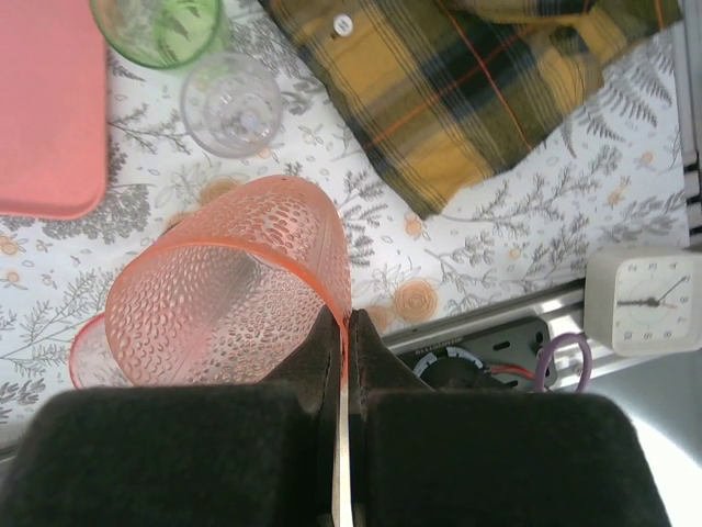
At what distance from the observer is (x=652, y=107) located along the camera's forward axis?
0.357m

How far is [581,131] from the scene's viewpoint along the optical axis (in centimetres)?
35.7

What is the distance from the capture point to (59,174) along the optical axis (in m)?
0.334

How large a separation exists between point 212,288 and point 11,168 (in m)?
0.266

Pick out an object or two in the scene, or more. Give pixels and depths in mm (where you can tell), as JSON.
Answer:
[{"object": "clear glass", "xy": [230, 104]}, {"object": "green glass", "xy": [159, 22]}, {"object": "dimpled pink tumbler", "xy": [219, 296], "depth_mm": 185}, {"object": "plaid cloth", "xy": [494, 88], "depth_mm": 312}, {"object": "desk", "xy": [527, 253], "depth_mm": 377}]

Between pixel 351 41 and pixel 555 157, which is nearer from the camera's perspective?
pixel 351 41

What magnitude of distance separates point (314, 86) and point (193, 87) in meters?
0.089

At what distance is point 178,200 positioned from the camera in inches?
13.67

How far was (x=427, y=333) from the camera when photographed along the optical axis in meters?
0.386

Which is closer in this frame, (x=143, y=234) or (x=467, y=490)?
(x=467, y=490)

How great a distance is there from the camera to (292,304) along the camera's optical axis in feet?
0.634

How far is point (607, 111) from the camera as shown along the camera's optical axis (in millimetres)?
355

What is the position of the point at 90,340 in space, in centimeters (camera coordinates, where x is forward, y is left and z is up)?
(27.8, 17.1, -5.1)

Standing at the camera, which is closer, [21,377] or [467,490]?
[467,490]

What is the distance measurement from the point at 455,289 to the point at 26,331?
0.370 metres

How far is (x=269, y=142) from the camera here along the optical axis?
340 millimetres

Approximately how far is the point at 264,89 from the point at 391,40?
9.9 centimetres

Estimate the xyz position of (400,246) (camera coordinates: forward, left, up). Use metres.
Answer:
(0.368, -0.041, 0.013)
